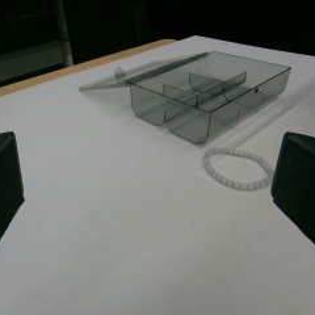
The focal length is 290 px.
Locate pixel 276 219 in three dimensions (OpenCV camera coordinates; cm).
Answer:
(9.5, 5.0, 24.1)

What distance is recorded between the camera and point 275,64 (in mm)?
410

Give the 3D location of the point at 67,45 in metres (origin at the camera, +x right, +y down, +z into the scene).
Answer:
(-0.592, -0.738, 1.813)

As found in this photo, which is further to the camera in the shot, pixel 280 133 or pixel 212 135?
pixel 280 133

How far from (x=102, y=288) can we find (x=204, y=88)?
0.346 meters

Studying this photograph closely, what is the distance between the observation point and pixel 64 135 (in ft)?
1.135

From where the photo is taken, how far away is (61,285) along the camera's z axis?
18.7cm

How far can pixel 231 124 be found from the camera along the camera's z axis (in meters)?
0.353

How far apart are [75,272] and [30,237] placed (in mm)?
52

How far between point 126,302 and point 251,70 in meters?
0.373

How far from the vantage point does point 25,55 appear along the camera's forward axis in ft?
5.531

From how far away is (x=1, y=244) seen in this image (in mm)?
212

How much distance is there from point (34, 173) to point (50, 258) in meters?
0.110

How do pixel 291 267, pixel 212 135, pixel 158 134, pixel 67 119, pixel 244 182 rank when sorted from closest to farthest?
pixel 291 267 < pixel 244 182 < pixel 212 135 < pixel 158 134 < pixel 67 119

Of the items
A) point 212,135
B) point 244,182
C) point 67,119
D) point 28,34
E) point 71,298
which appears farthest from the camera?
point 28,34

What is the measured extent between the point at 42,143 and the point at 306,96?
37.4cm

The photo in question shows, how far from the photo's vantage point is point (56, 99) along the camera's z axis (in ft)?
1.426

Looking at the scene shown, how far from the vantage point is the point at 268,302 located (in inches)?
7.26

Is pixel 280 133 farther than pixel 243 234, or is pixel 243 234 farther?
pixel 280 133

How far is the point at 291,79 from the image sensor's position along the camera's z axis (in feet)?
1.619

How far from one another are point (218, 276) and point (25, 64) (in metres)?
1.861

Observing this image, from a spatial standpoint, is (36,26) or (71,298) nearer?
(71,298)

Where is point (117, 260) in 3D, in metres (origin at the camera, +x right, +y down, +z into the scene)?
(-0.029, 0.075, 0.205)
